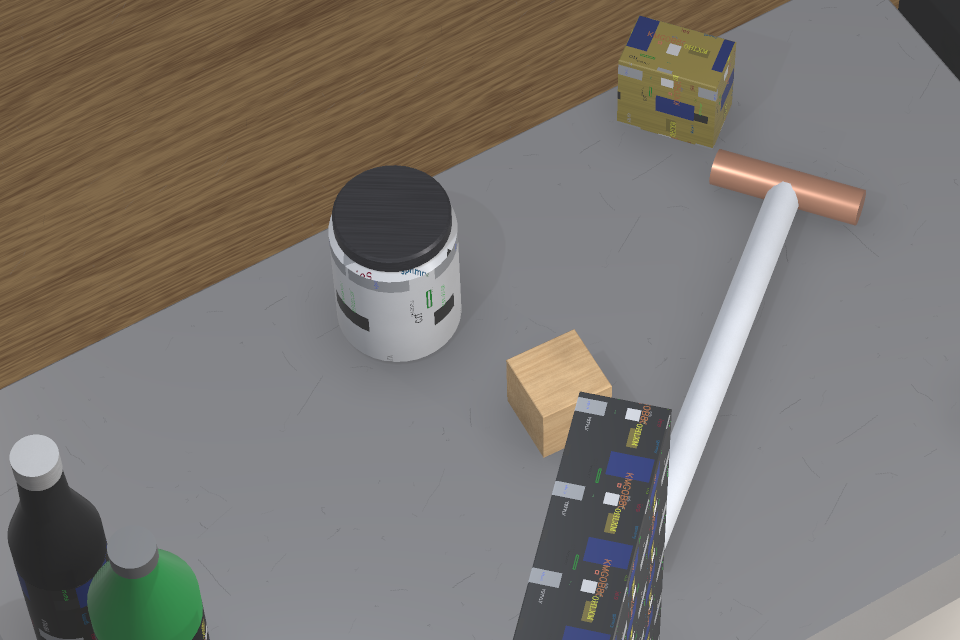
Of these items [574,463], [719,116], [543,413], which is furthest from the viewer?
[719,116]

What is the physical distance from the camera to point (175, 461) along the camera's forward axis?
85.67 inches

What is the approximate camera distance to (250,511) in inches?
84.75

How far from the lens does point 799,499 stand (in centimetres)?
214.8

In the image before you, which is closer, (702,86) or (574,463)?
(574,463)

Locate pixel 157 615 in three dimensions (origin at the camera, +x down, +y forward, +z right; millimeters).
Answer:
(181, 1926, -197)

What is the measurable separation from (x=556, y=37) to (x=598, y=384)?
1206mm

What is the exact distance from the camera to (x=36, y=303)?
3.126 meters

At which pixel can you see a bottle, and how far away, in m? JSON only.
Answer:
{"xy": [53, 542], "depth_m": 1.957}

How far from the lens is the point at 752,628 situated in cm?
209.4

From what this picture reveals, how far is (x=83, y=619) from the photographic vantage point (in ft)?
6.652

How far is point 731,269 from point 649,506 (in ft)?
1.586

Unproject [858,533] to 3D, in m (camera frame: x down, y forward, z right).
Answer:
(0.145, 2.132, 0.256)

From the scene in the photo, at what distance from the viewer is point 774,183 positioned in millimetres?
2265

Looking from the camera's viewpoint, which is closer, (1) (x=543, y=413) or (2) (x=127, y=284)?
(1) (x=543, y=413)

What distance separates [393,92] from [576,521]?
152.7 cm

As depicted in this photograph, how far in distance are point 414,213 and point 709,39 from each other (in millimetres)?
285

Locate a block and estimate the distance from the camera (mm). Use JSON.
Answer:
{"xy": [552, 388], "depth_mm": 2139}

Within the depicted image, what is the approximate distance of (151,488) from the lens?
216.4 centimetres
